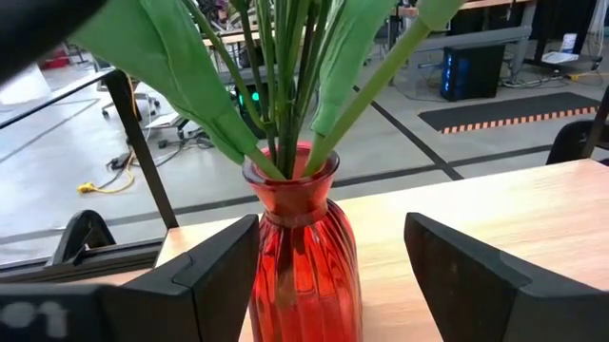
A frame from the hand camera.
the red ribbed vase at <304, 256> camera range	0.4 ft
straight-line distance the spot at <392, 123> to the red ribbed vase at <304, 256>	8.7 ft
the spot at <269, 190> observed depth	0.3 ft
